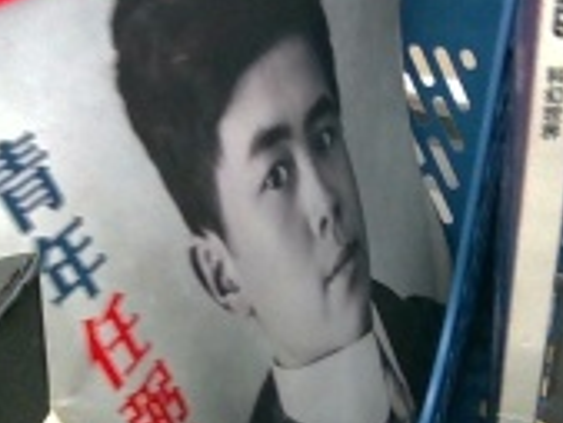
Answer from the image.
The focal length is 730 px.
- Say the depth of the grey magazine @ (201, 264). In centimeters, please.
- 18.6 cm
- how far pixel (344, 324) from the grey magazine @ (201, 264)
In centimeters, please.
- 7.4 cm
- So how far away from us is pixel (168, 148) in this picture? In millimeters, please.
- 183 mm
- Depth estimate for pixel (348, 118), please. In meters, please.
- 0.266 m
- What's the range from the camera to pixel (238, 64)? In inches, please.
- 8.4 in
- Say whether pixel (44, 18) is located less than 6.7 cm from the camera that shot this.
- No
